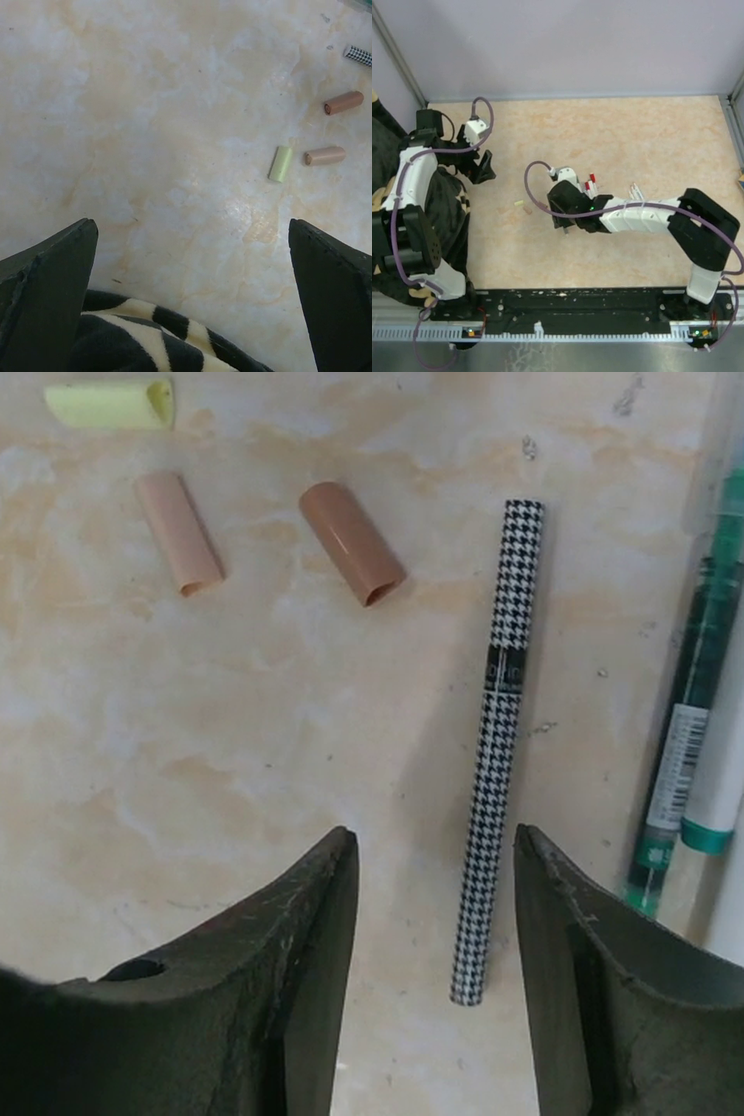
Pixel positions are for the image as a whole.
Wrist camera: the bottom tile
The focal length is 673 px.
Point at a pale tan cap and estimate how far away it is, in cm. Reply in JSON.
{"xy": [178, 532], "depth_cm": 17.6}
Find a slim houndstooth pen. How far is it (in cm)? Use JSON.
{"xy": [498, 752], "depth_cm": 16.6}
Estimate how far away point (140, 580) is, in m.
0.185
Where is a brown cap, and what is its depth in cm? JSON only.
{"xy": [351, 543], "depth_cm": 16.6}
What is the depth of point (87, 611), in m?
0.190
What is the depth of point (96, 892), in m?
0.202
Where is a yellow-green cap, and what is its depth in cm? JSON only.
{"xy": [110, 403], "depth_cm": 17.4}
